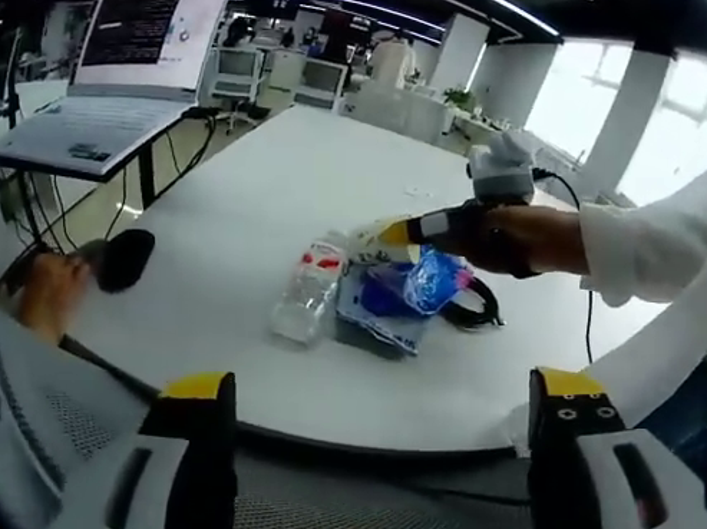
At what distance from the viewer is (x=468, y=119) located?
3108mm

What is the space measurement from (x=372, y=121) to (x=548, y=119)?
361.2 cm

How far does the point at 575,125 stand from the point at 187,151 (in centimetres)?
435.0

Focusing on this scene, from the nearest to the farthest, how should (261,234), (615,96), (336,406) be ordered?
(336,406)
(261,234)
(615,96)

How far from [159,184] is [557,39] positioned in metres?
5.610

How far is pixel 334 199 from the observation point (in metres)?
0.578

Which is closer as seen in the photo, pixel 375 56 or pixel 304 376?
pixel 304 376

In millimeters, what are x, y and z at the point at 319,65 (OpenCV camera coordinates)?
(-350, -1761, 2267)

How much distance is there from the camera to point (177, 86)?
0.364m

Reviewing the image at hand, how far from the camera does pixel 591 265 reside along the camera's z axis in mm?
211

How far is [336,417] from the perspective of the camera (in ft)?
0.852

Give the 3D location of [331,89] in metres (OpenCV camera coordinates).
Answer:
(-0.227, -1.576, 2.416)

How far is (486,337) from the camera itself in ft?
1.285

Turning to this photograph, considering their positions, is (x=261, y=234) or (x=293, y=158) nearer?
(x=261, y=234)

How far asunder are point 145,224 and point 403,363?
1.345 ft

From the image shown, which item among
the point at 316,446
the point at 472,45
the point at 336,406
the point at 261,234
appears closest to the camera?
the point at 316,446

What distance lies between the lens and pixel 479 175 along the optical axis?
0.277 meters

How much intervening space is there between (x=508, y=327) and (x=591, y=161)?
10.838 feet

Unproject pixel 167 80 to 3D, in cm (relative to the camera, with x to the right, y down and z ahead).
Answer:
(-31.6, -28.7, 35.6)

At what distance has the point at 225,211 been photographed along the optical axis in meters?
0.458

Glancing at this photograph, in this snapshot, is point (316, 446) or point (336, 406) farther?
point (336, 406)

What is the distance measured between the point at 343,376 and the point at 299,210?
1.033 feet

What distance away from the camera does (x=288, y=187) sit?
0.571 m
